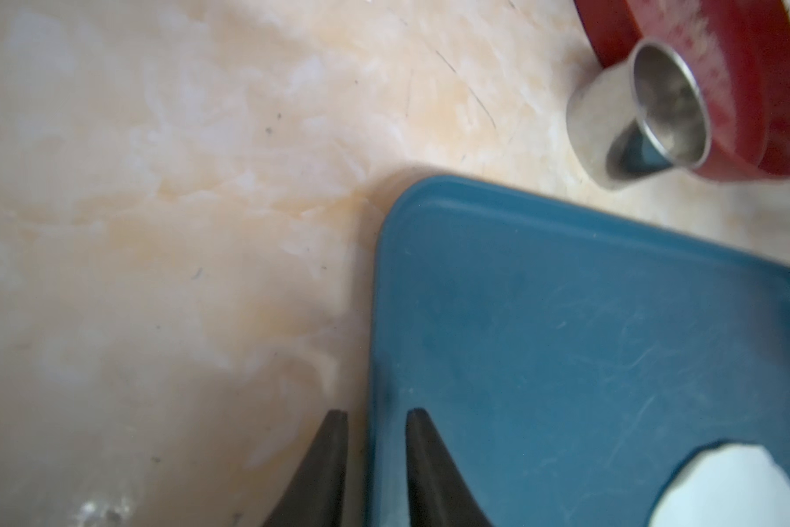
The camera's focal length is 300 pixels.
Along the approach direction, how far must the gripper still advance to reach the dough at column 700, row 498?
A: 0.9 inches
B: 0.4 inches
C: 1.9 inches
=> A: 0.9 inches
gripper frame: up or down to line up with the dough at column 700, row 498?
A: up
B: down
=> B: down
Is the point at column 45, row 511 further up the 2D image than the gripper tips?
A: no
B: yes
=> A: no
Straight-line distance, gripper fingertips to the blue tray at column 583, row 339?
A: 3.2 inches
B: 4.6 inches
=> B: 4.6 inches
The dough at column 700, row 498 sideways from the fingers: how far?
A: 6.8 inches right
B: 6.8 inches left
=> A: 6.8 inches right
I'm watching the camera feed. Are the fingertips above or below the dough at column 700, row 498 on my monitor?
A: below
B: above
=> B: above
